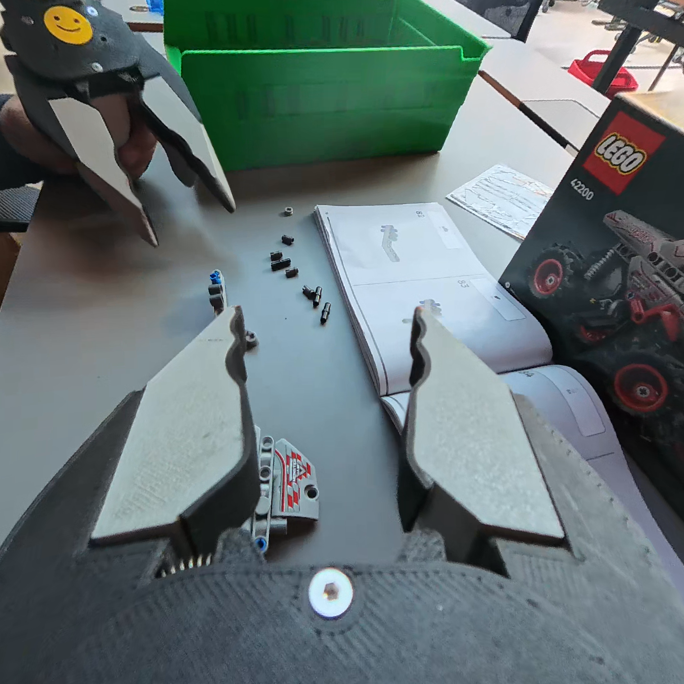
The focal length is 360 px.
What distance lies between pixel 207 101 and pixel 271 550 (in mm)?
340

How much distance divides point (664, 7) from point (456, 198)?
214.1 cm

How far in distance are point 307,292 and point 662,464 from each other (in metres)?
0.241

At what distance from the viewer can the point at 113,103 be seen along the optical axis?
26.0cm

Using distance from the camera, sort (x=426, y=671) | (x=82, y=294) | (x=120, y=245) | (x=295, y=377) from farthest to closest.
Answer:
(x=120, y=245), (x=82, y=294), (x=295, y=377), (x=426, y=671)

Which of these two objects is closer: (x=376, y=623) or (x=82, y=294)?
(x=376, y=623)

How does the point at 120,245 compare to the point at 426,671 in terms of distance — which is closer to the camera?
the point at 426,671

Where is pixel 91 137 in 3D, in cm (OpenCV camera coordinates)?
(-16.2, -13.1, 22.8)

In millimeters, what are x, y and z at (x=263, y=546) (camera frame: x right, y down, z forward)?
(-37, 95, 166)

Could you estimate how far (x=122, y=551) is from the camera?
0.057m

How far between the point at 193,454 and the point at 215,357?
35 millimetres

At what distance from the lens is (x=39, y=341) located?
9.04 inches

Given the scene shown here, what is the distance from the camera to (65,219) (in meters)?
0.300

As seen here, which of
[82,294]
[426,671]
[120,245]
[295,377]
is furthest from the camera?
[120,245]

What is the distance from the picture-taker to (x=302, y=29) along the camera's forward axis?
1.460 feet

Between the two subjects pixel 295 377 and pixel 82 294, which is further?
pixel 82 294

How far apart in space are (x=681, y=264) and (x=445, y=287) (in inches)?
5.38

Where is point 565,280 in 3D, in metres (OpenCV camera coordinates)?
(0.144, -0.039, 0.241)

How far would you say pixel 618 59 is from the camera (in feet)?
6.208

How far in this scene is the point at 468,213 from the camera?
36.4 cm

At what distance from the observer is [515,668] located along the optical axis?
4.4 centimetres

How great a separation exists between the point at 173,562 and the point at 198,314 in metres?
0.218

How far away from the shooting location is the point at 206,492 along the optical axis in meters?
0.066
